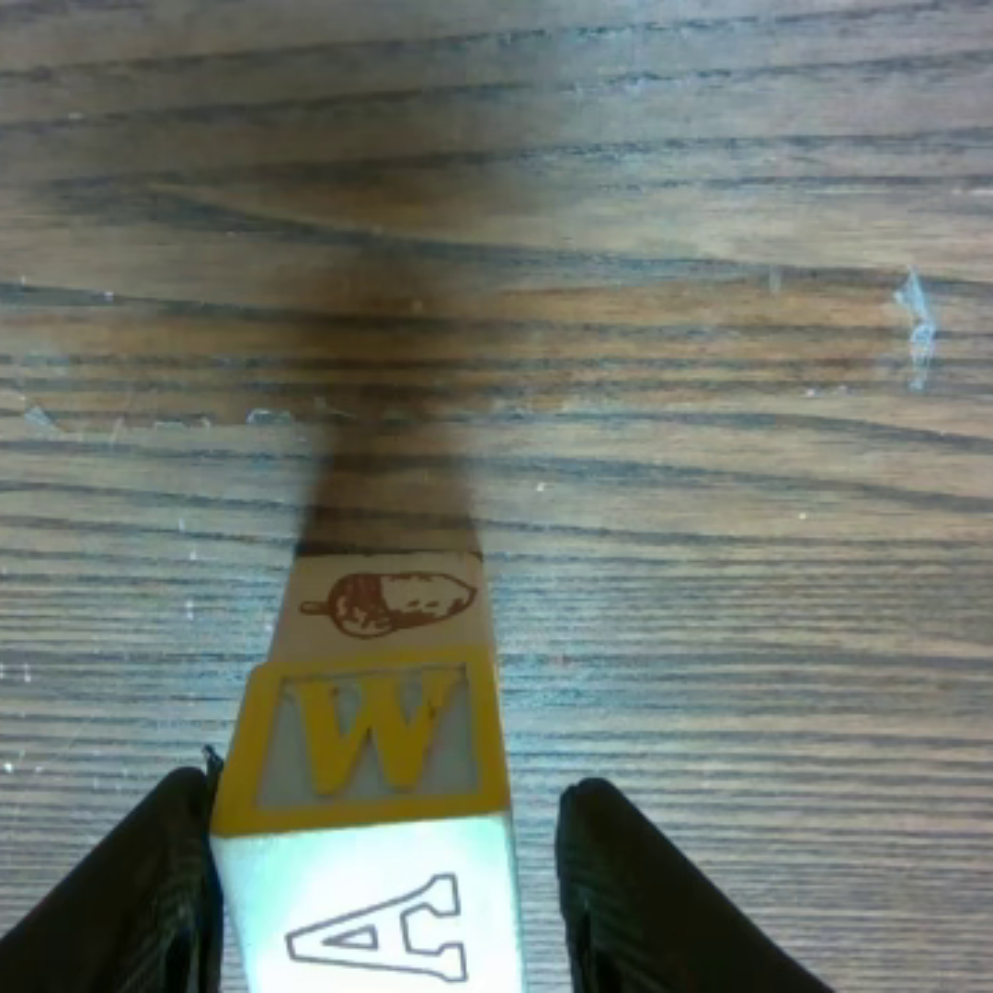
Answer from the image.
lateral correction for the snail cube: 0.004 m left
